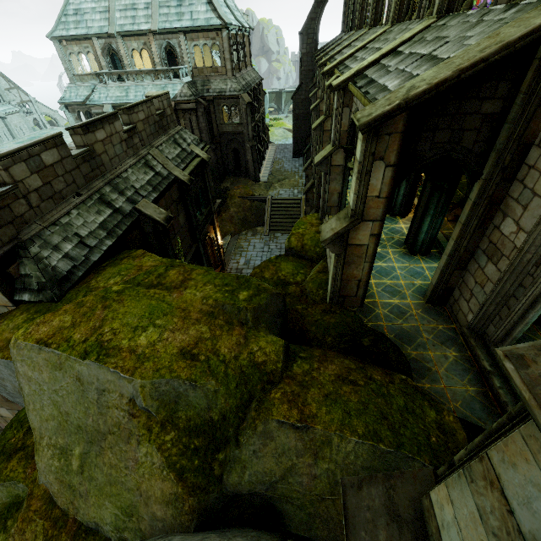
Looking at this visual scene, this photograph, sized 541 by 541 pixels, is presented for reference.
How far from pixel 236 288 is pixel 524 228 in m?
6.23

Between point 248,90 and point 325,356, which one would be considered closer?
point 325,356

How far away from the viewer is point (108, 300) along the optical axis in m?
5.68

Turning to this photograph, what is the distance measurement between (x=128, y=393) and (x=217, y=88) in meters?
32.4

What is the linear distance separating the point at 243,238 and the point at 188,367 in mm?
24082

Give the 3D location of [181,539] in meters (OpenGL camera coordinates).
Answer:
(-1.20, -3.64, -3.65)

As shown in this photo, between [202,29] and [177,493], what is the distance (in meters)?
34.9

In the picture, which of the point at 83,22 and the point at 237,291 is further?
the point at 83,22

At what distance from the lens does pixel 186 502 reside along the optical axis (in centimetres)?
399

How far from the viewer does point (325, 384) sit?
477 cm

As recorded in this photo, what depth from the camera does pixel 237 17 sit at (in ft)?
99.8

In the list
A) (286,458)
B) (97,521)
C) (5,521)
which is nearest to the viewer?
(286,458)

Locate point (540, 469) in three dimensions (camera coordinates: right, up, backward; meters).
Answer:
(1.38, -1.02, -1.38)

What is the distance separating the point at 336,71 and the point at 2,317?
55.6 ft

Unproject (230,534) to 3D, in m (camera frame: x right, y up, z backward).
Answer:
(-0.57, -3.76, -3.85)

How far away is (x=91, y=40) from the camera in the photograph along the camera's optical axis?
27.7 m

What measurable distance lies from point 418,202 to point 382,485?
9556mm

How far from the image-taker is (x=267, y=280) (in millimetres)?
11125

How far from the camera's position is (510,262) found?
6000 mm

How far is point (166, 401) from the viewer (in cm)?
452

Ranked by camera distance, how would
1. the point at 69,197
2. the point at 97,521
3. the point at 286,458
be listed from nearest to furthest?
1. the point at 286,458
2. the point at 97,521
3. the point at 69,197

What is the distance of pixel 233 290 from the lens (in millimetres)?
6012

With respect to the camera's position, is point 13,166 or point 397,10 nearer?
point 13,166
